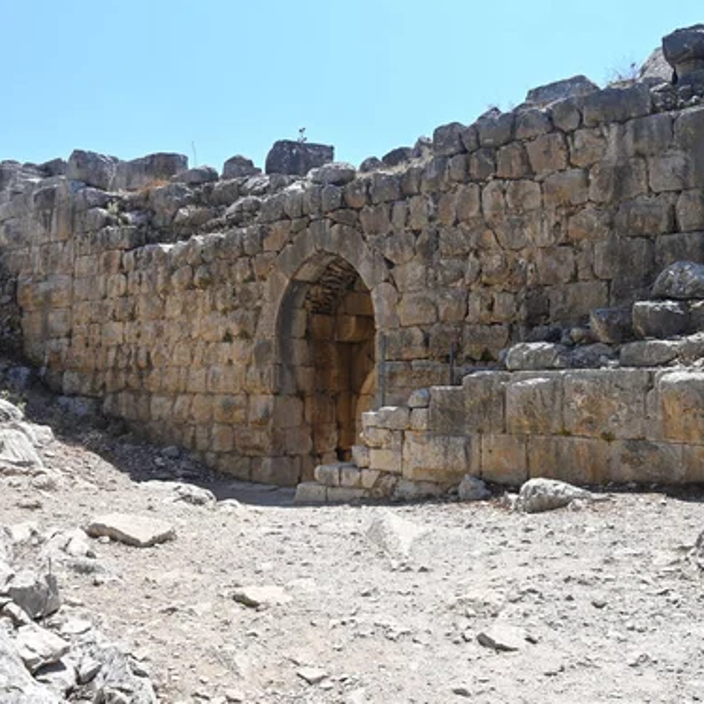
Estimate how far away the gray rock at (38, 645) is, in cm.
279.1
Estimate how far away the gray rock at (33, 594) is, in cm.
320.5
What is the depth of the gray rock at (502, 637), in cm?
361.5
